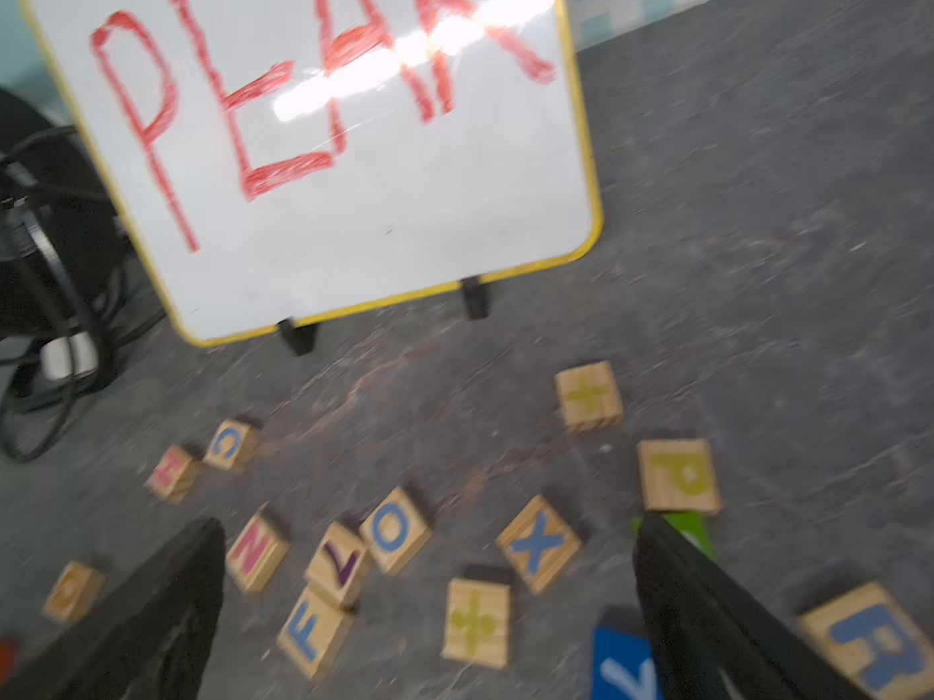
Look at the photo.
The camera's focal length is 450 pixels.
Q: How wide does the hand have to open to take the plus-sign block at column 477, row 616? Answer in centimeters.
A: Around 3.0 cm.
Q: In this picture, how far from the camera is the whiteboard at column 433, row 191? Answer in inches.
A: Around 11.8 in.
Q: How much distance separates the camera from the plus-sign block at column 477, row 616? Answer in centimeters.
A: Around 21.5 cm.
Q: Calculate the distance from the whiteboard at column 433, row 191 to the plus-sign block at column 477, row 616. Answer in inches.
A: Around 8.9 in.
